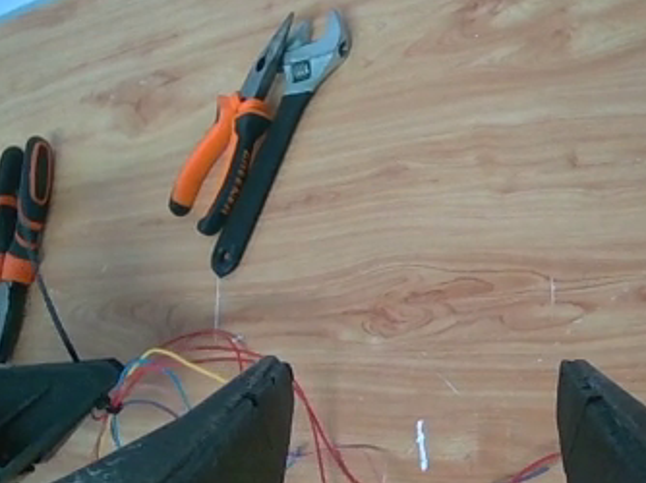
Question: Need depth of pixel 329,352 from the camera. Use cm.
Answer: 43.9

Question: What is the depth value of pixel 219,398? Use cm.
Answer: 12.0

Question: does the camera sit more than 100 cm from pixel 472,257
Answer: no

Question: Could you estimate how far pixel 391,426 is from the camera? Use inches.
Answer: 15.6

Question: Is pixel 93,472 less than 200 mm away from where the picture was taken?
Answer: yes

